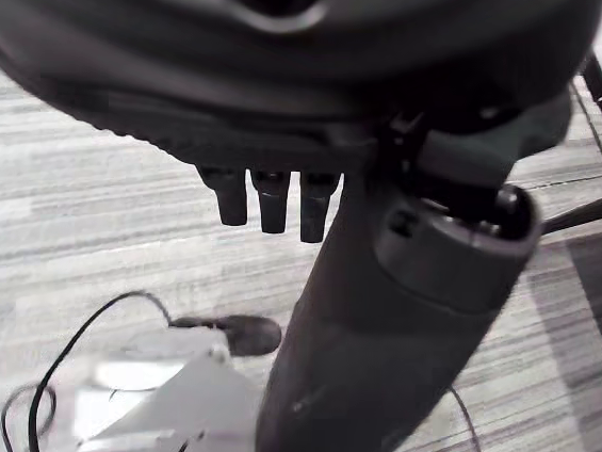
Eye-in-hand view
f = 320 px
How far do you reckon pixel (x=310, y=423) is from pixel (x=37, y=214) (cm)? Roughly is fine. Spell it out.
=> Seventy-four centimetres.
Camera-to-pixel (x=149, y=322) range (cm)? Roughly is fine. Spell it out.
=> Sixty centimetres.
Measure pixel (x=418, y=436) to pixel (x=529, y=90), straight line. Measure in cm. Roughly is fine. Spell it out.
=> Seventy-one centimetres.
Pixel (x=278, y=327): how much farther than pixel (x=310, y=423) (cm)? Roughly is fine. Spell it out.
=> Fifty-three centimetres.
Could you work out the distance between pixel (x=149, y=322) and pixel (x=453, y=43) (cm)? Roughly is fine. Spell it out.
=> Sixty-seven centimetres.
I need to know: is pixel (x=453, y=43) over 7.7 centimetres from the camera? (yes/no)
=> No.
